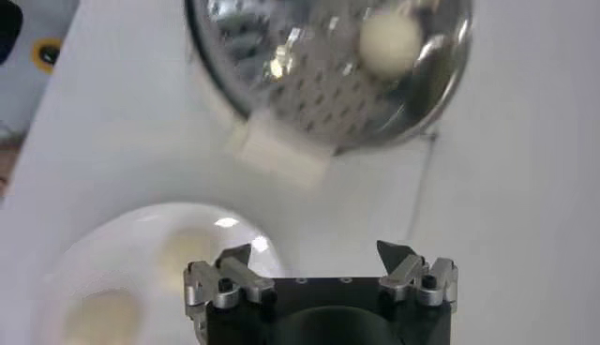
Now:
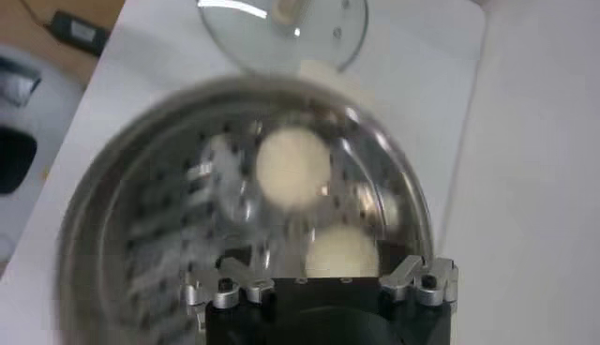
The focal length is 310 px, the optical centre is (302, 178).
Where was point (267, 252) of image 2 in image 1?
[332, 23]
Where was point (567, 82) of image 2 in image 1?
out of view
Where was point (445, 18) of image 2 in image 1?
out of view
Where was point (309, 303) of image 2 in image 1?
on the gripper
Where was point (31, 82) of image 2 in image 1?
out of view
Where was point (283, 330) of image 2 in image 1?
on the gripper
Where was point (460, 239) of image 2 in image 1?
[464, 93]
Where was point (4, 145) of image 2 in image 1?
out of view
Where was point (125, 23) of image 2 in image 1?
out of view
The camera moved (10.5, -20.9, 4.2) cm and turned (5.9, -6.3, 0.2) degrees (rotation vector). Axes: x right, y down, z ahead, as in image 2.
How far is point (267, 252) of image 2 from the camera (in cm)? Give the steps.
In image 1: (332, 23)
Lens distortion: small
With the camera's turn undone = (332, 23) rotated by (-5.9, 6.3, -0.2) degrees = (364, 59)
Parallax in y = 59 - 252 = -193 px
Pixels from centre = 59 - 178 = -119 px
Depth = (focal length * move down - pixels from centre * move ahead) / parallax = (310 * (-20.9) - (-119) * 4.2) / (-193) = (-6479 - (-499.8)) / (-193) = -5979.2 / (-193) = 31.0 cm
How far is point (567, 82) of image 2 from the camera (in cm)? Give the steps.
In image 1: out of view, so can't triangulate
Depth by eye ~ 43.5 cm
